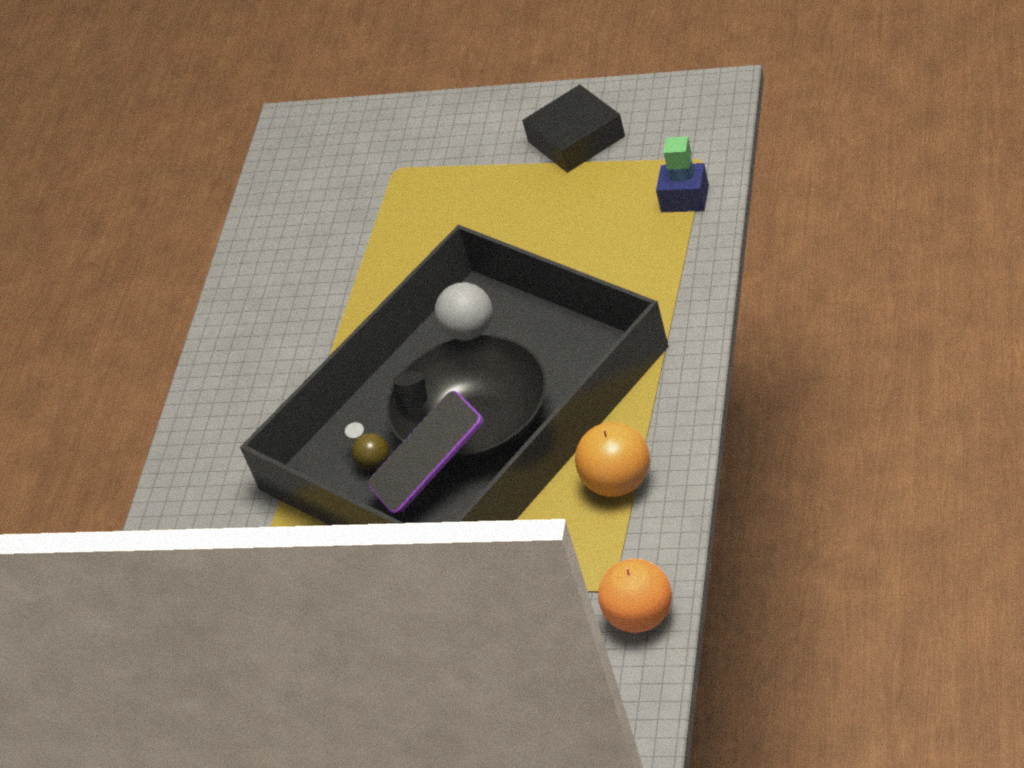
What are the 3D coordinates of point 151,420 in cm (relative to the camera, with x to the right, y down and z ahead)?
(-60.0, 6.1, 378.7)

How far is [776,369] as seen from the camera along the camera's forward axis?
3.555 meters

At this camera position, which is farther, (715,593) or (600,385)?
(715,593)

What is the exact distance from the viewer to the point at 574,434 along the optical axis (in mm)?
2534

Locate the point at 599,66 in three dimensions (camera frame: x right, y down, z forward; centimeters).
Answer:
(16.0, -58.2, 417.0)

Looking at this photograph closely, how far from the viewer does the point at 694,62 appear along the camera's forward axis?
4117 millimetres

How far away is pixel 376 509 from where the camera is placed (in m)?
2.552

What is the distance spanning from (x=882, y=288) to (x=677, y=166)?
0.968m

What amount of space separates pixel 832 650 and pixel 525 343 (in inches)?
30.40

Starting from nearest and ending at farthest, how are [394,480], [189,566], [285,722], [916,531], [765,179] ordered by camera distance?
[189,566]
[285,722]
[394,480]
[916,531]
[765,179]

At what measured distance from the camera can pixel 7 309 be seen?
4.065m

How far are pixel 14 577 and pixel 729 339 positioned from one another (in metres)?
1.007

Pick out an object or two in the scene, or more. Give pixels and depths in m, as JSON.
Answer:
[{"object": "ball", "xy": [463, 311], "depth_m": 2.589}]

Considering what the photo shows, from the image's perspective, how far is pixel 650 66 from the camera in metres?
4.137

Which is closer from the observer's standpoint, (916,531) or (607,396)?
(607,396)

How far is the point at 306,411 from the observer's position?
2.628 metres

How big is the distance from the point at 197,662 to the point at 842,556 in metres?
1.521

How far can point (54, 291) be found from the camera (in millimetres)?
4071
